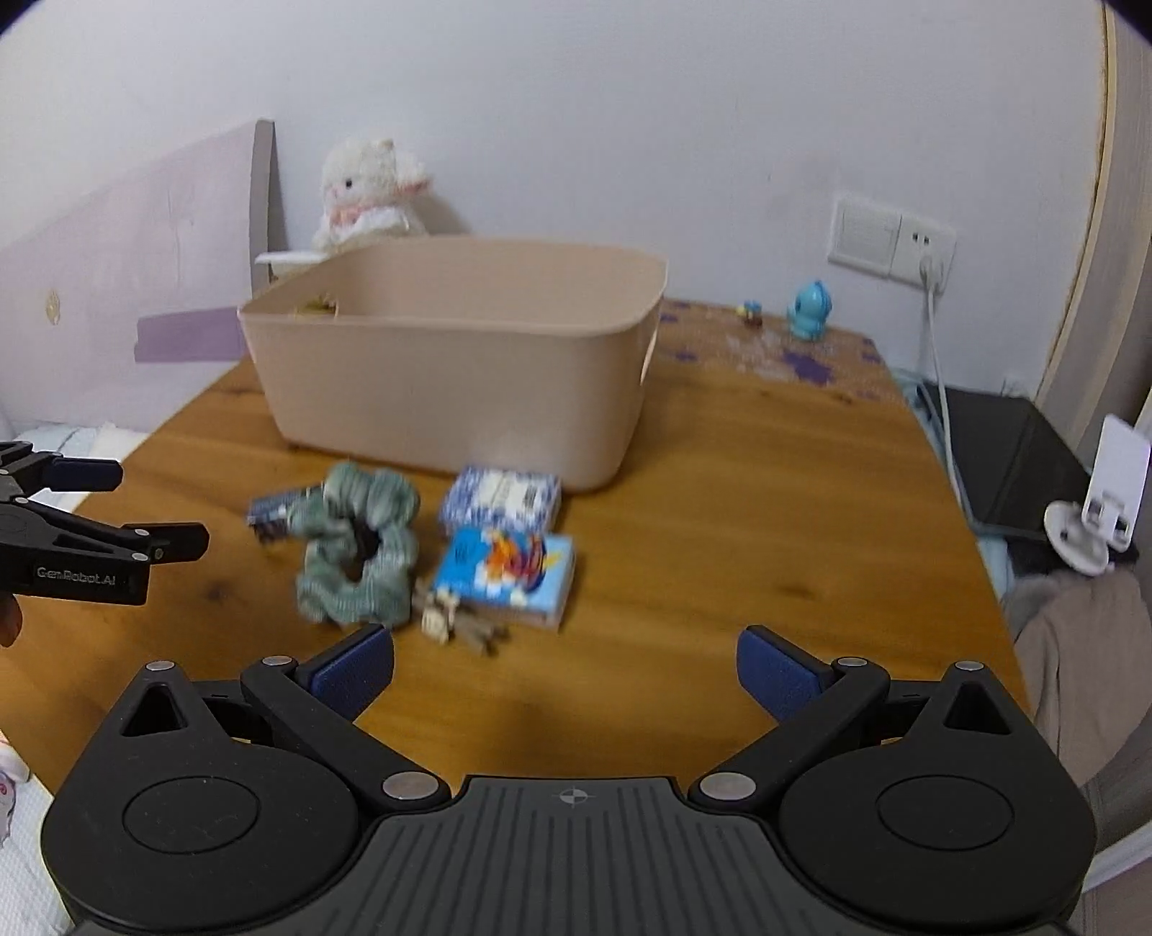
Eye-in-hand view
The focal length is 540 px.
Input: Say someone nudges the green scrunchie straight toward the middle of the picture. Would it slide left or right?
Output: right
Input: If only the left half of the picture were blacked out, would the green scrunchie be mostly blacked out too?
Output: yes
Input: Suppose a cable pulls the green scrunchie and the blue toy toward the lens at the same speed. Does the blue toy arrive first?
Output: no
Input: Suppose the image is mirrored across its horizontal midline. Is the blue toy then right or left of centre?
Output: right
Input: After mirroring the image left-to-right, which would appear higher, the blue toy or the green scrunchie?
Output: the blue toy
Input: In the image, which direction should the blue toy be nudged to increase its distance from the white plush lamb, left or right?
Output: right
